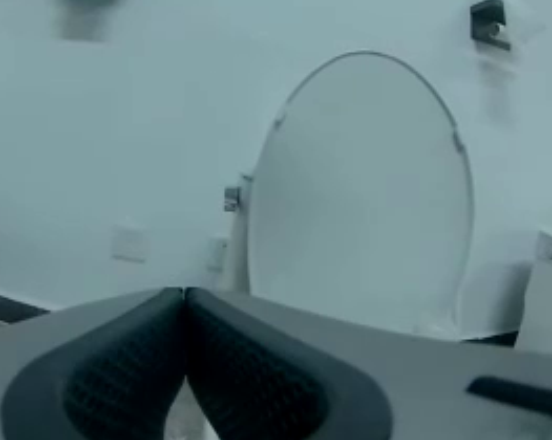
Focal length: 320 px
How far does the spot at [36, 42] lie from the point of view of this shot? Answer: It's 59 cm away.
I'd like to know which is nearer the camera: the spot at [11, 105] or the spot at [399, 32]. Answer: That's the spot at [11, 105].
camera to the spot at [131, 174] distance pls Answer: Depth: 75 cm.
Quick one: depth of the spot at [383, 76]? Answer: Roughly 50 cm from the viewpoint.
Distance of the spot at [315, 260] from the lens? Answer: Around 50 cm.
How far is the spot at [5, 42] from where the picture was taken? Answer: I'd estimate 57 cm.
